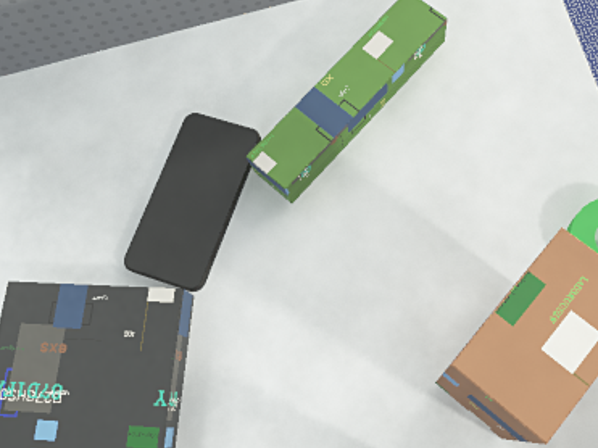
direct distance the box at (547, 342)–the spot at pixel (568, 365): 1.5 cm
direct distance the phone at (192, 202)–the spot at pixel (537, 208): 28.3 cm
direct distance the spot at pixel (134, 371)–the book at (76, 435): 6.0 cm
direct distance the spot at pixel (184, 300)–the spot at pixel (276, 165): 12.8 cm
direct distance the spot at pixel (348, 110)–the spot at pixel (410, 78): 7.9 cm
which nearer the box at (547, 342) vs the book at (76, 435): the box
